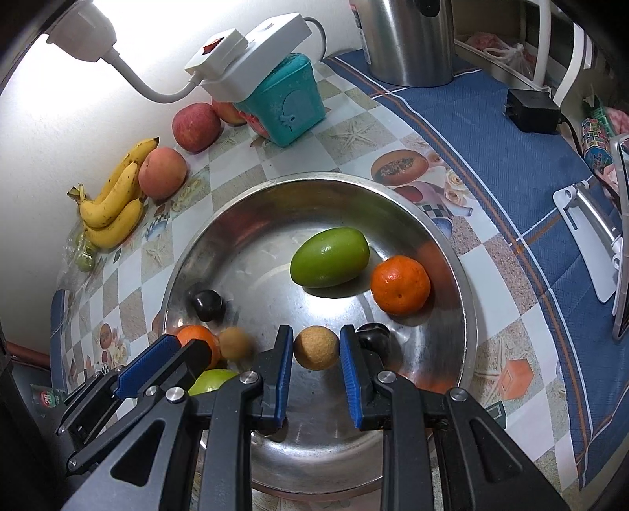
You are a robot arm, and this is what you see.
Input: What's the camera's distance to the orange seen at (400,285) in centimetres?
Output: 13.0cm.
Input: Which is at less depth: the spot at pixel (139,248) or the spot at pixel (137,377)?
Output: The spot at pixel (137,377).
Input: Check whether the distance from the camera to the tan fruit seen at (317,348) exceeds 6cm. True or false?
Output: True.
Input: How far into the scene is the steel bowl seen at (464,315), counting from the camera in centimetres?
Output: 11.1cm.
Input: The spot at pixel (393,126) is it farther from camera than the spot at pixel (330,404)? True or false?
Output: True.
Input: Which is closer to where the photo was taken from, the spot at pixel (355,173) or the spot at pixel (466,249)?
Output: The spot at pixel (466,249).
